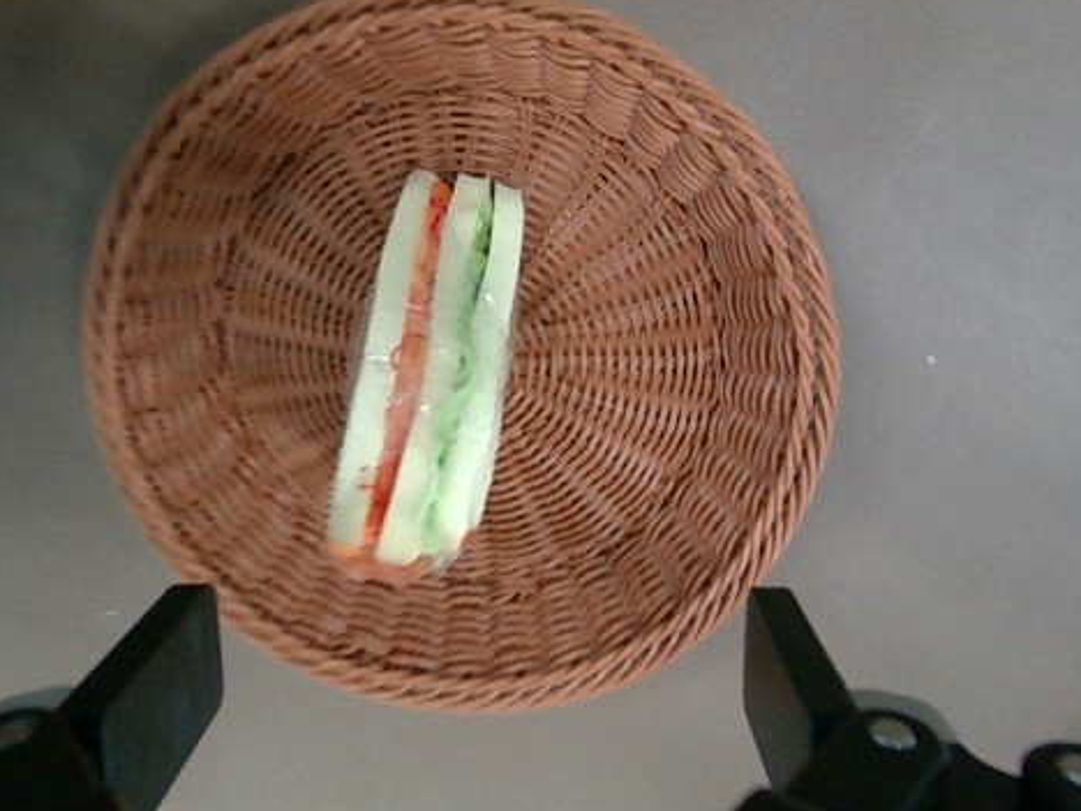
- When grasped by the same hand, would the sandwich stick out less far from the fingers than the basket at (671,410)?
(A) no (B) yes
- (B)
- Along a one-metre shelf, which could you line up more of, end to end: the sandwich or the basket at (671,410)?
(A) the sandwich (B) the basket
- (A)
